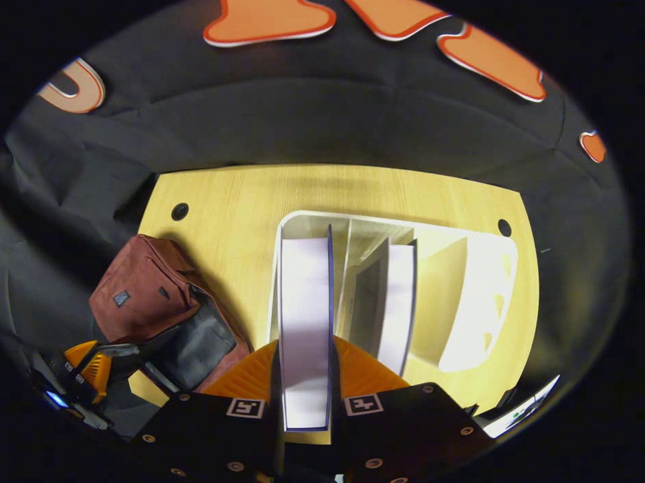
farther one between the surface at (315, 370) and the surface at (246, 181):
the surface at (246, 181)
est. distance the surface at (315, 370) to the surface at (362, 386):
0.05 m
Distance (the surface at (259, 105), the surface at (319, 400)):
0.36 m
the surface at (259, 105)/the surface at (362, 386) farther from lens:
the surface at (259, 105)
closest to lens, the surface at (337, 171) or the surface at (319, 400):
the surface at (319, 400)
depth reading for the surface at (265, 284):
0.42 m
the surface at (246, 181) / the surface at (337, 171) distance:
0.22 m
